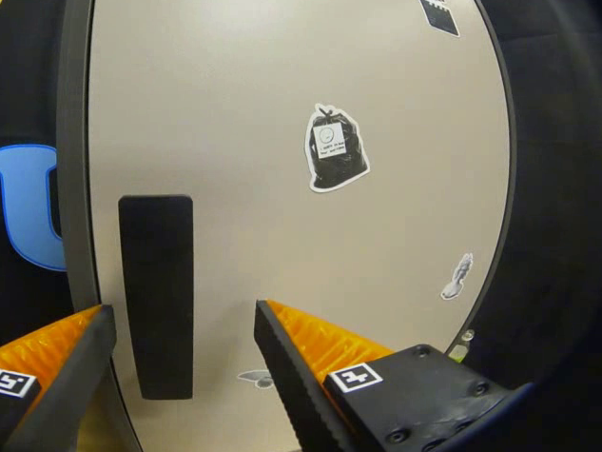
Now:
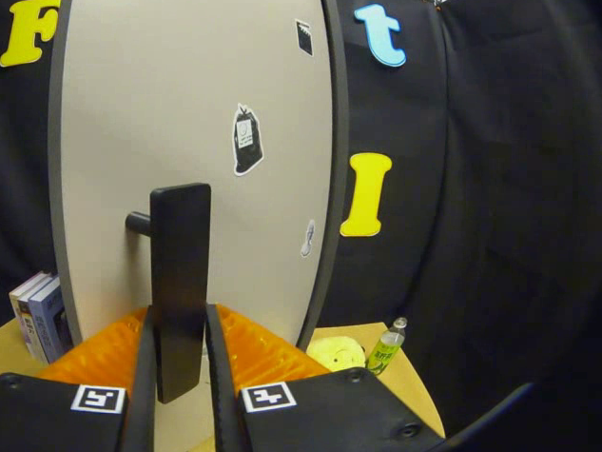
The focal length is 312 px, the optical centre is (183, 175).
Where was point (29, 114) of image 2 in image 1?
out of view
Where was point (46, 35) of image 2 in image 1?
out of view
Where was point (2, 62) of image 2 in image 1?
out of view
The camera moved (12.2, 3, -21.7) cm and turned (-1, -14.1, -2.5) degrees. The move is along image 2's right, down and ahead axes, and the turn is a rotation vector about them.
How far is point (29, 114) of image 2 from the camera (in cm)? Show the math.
Match in image 1: out of view, so can't triangulate
Depth ~ 83.9 cm
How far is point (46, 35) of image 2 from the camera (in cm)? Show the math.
Match in image 1: out of view, so can't triangulate
Depth ~ 80.5 cm
